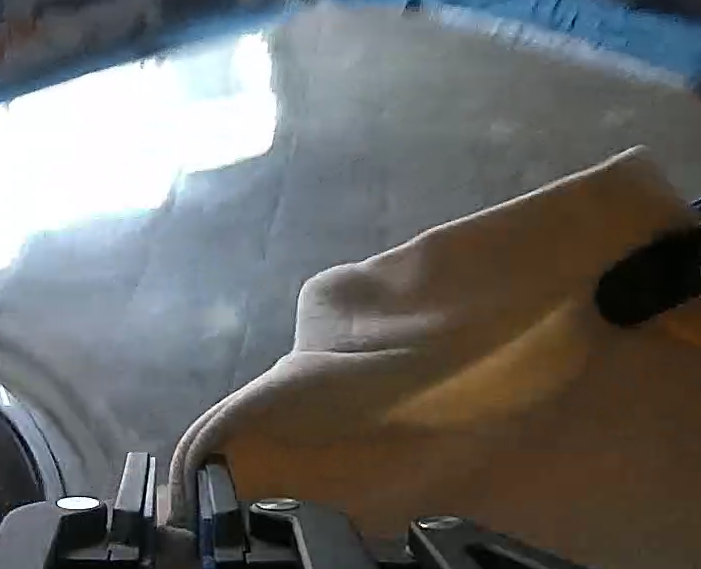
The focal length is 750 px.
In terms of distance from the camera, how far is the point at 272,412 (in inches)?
5.98

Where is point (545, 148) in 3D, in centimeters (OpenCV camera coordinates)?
(11.9, -8.0, 43.0)

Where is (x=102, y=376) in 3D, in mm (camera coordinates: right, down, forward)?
(-94, 36, 271)

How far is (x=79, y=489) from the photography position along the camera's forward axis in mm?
227

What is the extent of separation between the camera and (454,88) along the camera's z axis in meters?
0.510

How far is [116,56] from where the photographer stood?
1.730m

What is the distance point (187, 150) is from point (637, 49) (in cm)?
147.1

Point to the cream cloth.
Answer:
(522, 389)

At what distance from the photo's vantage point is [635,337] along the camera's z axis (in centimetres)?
21.4

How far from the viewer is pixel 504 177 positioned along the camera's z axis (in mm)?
401

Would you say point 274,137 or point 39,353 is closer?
point 39,353

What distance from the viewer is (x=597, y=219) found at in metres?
0.203

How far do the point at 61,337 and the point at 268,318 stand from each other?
0.087 m

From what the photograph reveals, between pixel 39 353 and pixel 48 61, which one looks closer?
pixel 39 353

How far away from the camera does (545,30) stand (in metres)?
1.694

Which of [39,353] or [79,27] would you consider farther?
[79,27]

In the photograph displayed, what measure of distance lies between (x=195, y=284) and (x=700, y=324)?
0.207 m

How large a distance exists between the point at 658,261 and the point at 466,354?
2.88 inches
